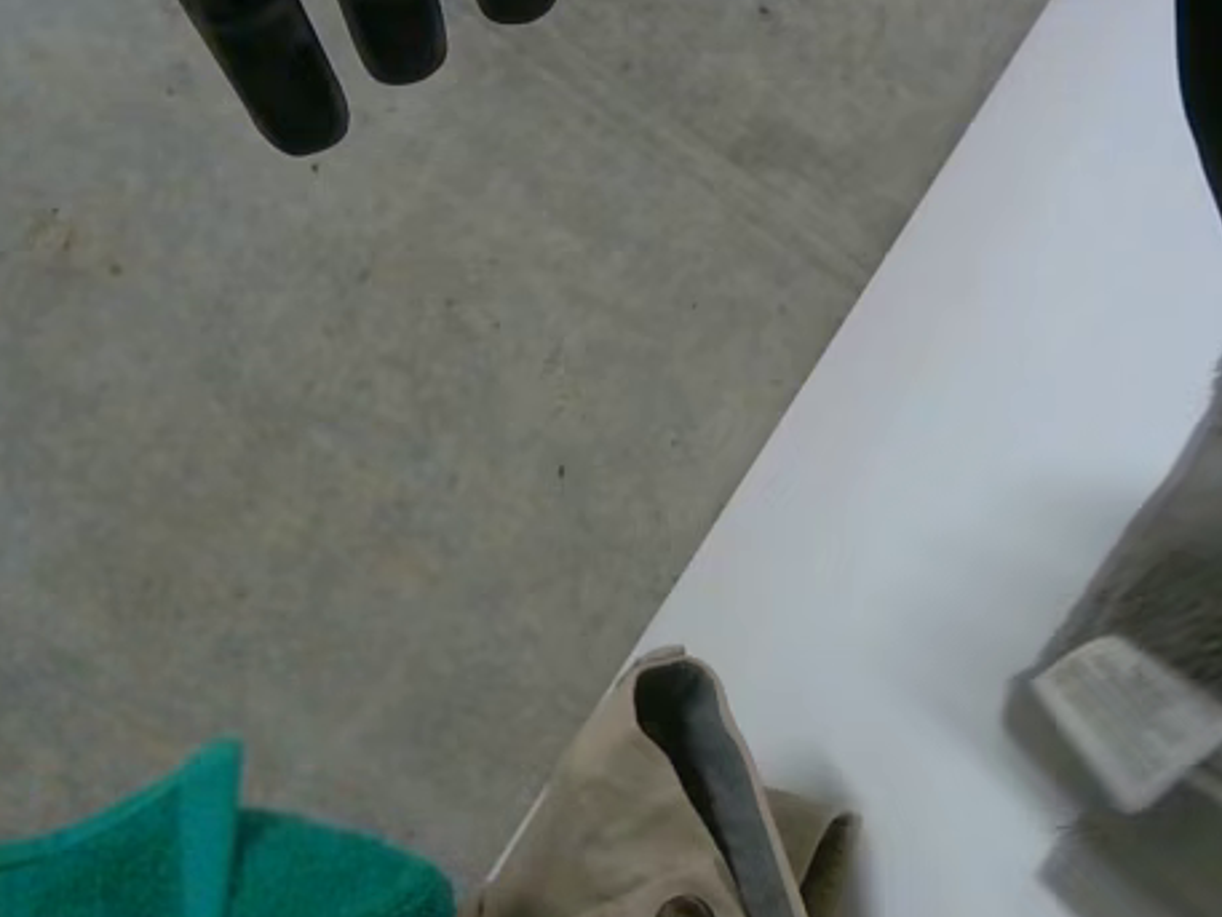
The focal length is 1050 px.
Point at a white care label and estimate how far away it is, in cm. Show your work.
Position in the image: (1145, 728)
Edges: (1110, 796), (1185, 676)
Size in the image = sqrt((1185 - 1110)**2 + (796 - 676)**2) = 142 px
Real size ~ 3.4 cm
Depth = focal length * real size / size in the image = 1050 * 3.4 / 142 = 25.1 cm
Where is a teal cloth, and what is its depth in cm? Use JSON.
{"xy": [183, 907], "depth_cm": 27.9}
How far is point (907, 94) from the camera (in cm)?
67.8
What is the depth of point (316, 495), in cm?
61.9
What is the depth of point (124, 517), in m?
0.597
